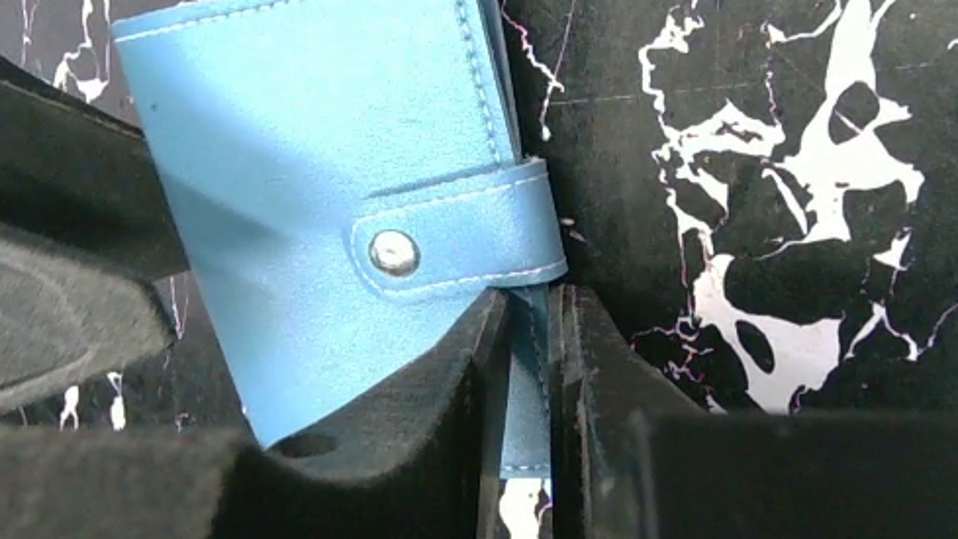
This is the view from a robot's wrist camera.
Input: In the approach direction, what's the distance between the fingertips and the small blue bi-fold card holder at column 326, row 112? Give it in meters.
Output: Roughly 0.023 meters
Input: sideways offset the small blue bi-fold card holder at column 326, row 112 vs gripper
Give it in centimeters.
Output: Left 3.7 centimeters
